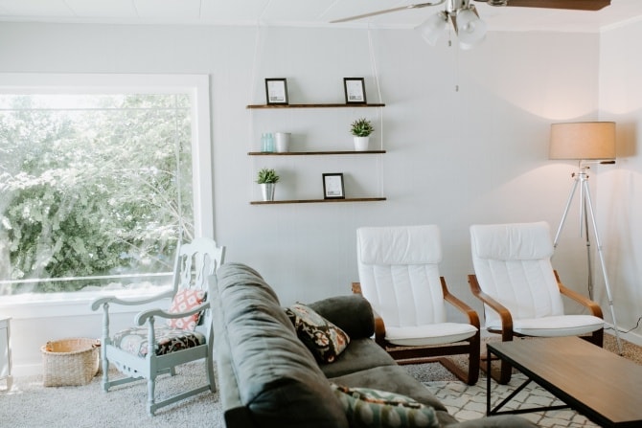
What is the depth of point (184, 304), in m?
3.826
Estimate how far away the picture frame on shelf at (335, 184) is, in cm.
448.8
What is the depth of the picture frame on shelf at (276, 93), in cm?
439.5
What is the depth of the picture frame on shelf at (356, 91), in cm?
449.2
